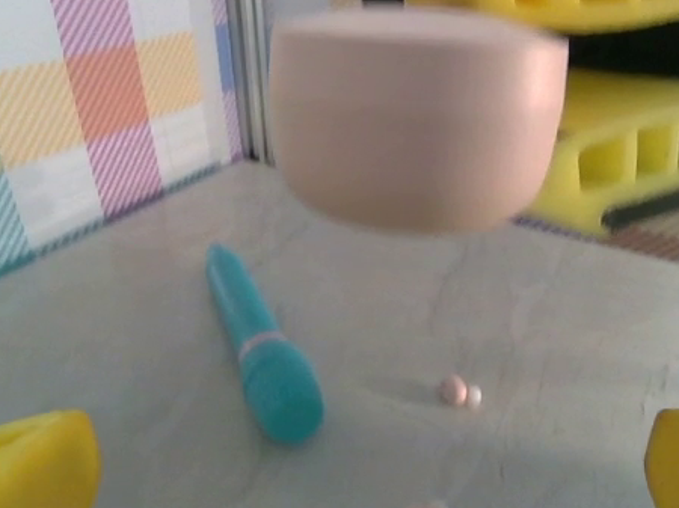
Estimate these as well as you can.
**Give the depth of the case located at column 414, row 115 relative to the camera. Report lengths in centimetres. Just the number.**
6.7

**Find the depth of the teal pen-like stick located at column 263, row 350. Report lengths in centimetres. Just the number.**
38.4

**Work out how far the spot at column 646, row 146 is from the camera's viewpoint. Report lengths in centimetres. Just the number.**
11.7

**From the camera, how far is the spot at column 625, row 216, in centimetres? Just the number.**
11.9

